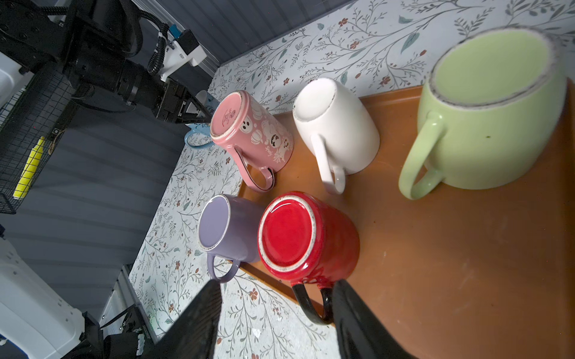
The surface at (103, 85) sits 28.8 cm from the camera.
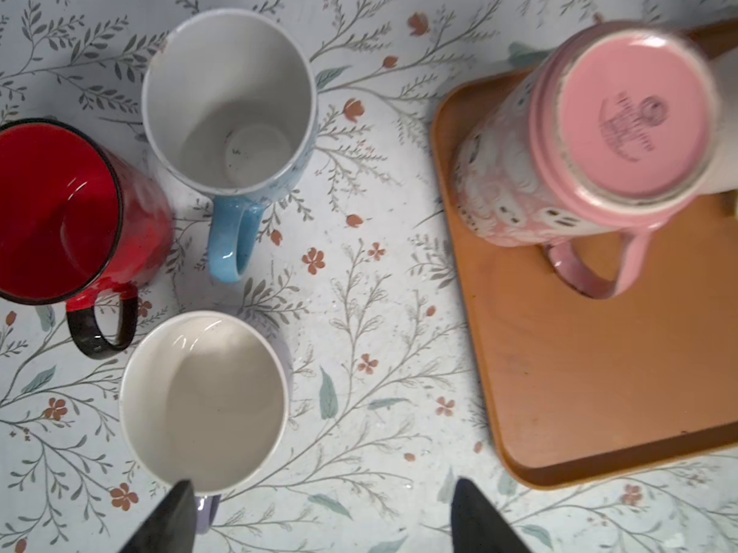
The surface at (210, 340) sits 27.6 cm from the camera.
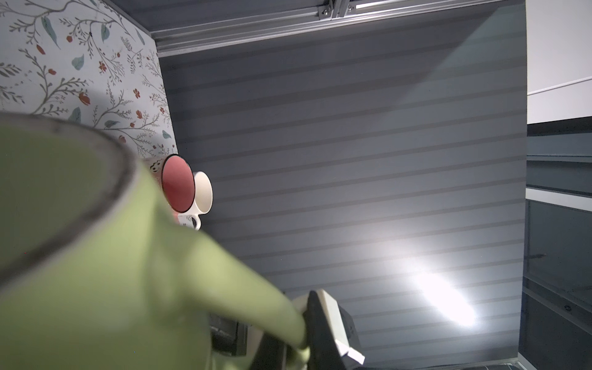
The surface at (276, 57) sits 53.8 cm from the camera.
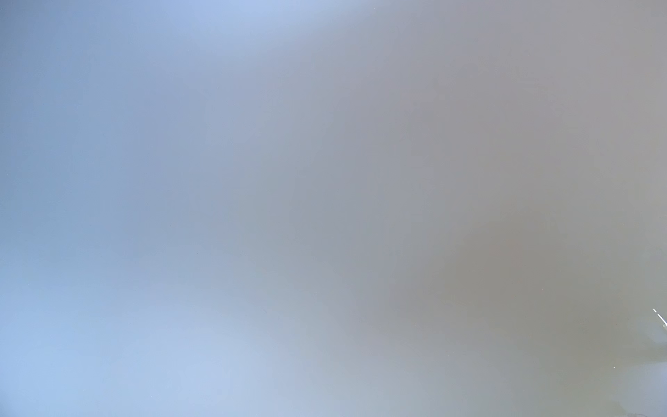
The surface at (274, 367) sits 4.2 cm from the camera.
